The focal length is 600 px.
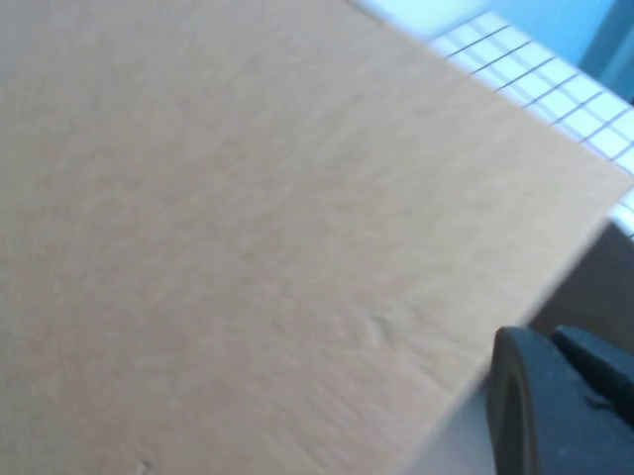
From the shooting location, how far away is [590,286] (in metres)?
0.389

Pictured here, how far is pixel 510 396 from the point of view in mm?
102

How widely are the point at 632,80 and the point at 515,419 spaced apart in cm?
117.4

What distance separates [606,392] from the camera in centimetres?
9.3

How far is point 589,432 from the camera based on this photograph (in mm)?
80

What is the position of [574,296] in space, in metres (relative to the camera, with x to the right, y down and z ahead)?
(0.175, 0.034, 0.403)

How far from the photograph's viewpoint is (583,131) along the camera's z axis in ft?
2.322

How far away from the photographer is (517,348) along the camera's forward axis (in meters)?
0.106

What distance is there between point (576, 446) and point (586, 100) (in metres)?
0.758

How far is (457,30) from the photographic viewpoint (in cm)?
78.9

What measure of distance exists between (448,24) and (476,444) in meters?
0.547

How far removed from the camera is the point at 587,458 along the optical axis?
74 mm

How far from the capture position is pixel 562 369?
0.320 feet

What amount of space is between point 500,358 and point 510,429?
0.043 ft

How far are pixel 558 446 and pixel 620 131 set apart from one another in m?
0.739

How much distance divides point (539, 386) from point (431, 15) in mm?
737

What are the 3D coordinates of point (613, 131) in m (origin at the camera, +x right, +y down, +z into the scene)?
(0.357, -0.136, 0.714)

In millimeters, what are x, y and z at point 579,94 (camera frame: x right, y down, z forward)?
(330, -187, 746)
